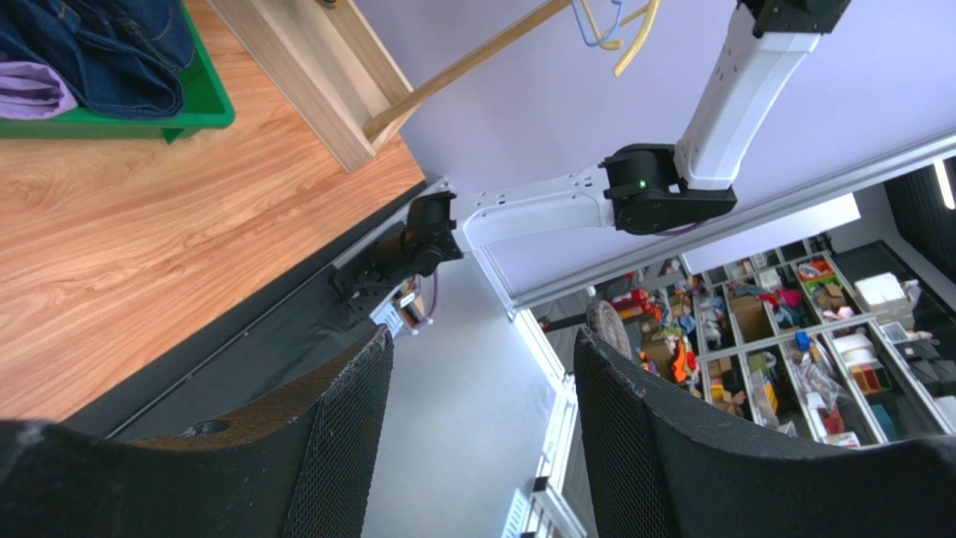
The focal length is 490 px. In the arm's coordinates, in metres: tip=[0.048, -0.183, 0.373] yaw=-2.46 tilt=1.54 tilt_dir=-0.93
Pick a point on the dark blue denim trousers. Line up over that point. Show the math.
Dark blue denim trousers: at (114, 43)
Where the gripper would land: (29, 495)
Error right in the picture ~ -0.121 m (measured in the arm's xy plane; from this camera angle, the point appears right of the landing spot)
Error up in the picture ~ 0.290 m
Picture right, in the arm's axes = (cos(yaw), sin(yaw)) = (cos(-2.46), sin(-2.46)) = (-0.777, -0.630)
Picture up, in the arm's axes = (-sin(yaw), cos(yaw)) = (0.630, -0.777)
Move = error right * picture right + error up * picture up = -0.121 * (-0.777, -0.630) + 0.290 * (0.630, -0.777) = (0.277, -0.149) m
Goal = tip + move = (0.048, -0.183) + (0.277, -0.149) = (0.325, -0.332) m
Length of the move = sqrt(0.277**2 + (-0.149)**2) = 0.315 m
Lined up before the move (within 0.02 m)? 0.315 >= 0.02, so no
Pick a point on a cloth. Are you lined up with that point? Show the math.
Cloth: at (34, 92)
Where the gripper would land: (29, 495)
Error right in the picture ~ -0.135 m
Error up in the picture ~ 0.227 m
Picture right, in the arm's axes = (cos(yaw), sin(yaw)) = (cos(-2.46), sin(-2.46)) = (-0.777, -0.630)
Picture up, in the arm's axes = (-sin(yaw), cos(yaw)) = (0.630, -0.777)
Move = error right * picture right + error up * picture up = -0.135 * (-0.777, -0.630) + 0.227 * (0.630, -0.777) = (0.248, -0.091) m
Goal = tip + move = (0.048, -0.183) + (0.248, -0.091) = (0.296, -0.274) m
Length of the move = sqrt(0.248**2 + (-0.091)**2) = 0.264 m
Lined up (within 0.02 m)? 0.264 >= 0.02, so no
